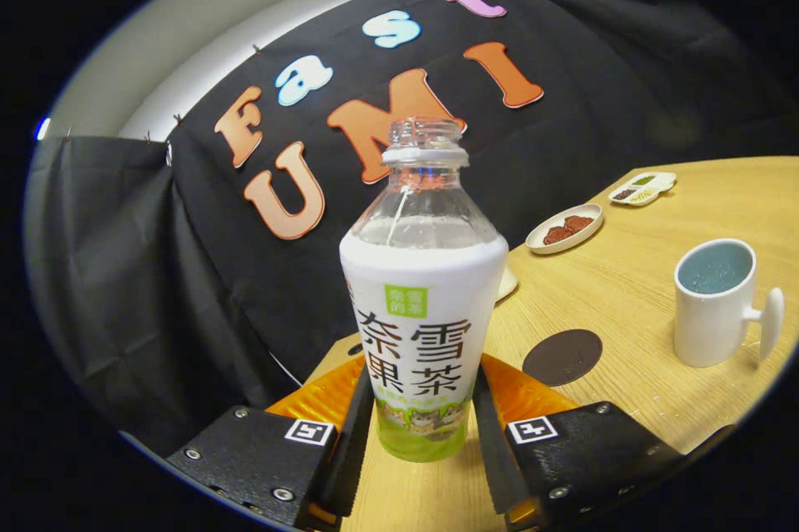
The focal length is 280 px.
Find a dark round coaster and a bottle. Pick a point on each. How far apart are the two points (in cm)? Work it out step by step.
Dark round coaster: at (560, 360), depth ≈ 22.3 cm
Bottle: at (425, 248), depth ≈ 7.9 cm
Gap across the image ≈ 19.0 cm
Depth gap = 22.3 − 7.9 = 14.4 cm
Total distance = √(gap across the image² + depth gap²) = √(19.0² + 14.4²) = 23.8 cm
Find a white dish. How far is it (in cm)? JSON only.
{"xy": [590, 210], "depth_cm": 52.8}
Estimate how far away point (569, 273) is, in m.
0.379
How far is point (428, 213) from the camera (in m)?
0.086
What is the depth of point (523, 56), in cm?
66.8
